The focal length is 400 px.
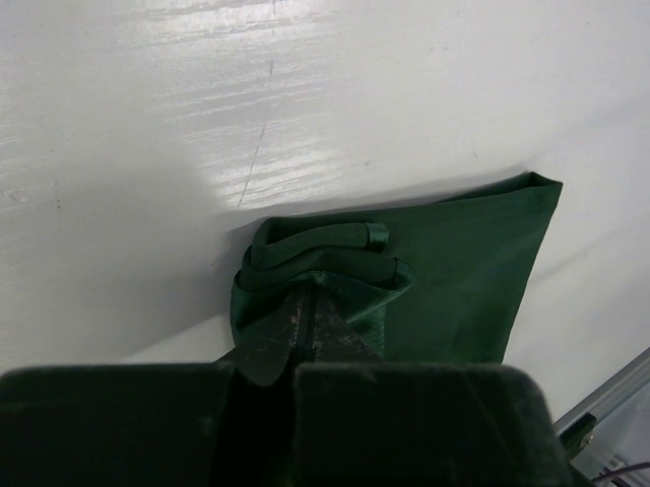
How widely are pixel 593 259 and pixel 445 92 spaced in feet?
0.759

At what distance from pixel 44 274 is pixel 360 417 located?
0.113 metres

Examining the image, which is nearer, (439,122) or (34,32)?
(34,32)

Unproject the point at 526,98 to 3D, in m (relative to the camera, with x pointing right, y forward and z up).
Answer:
(0.093, 0.185, 0.071)

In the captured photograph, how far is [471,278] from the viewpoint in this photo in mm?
211

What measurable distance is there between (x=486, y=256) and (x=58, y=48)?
195mm

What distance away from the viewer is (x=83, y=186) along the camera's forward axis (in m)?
0.106

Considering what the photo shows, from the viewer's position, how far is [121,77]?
0.328ft

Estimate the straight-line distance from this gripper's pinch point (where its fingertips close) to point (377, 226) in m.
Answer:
0.036

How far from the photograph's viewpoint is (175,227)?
0.124 m

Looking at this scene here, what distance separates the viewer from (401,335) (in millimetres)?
205

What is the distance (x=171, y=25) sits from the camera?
101 millimetres

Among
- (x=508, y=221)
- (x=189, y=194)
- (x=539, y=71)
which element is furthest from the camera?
(x=508, y=221)

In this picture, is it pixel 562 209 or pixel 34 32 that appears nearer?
pixel 34 32

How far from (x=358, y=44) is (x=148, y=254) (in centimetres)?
9.5

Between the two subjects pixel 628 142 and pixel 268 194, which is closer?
pixel 268 194

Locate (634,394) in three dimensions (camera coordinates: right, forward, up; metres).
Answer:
(0.455, 0.584, -0.215)

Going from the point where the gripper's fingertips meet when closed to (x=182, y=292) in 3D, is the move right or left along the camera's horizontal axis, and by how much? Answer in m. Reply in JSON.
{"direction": "left", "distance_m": 0.044}

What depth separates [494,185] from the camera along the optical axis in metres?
0.200

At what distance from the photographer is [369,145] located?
149 millimetres

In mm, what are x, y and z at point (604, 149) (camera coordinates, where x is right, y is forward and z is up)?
(172, 244, 62)

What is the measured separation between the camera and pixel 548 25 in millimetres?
173

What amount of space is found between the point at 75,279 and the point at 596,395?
1.903 ft

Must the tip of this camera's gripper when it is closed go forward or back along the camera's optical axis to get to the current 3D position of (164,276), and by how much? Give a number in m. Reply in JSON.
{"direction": "back", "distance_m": 0.021}

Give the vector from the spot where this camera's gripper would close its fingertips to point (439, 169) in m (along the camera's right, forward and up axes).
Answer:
(0.055, 0.025, 0.051)

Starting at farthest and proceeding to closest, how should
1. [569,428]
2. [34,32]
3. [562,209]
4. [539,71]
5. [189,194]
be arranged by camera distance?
[569,428] > [562,209] > [539,71] > [189,194] > [34,32]

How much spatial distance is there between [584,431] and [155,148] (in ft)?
2.040
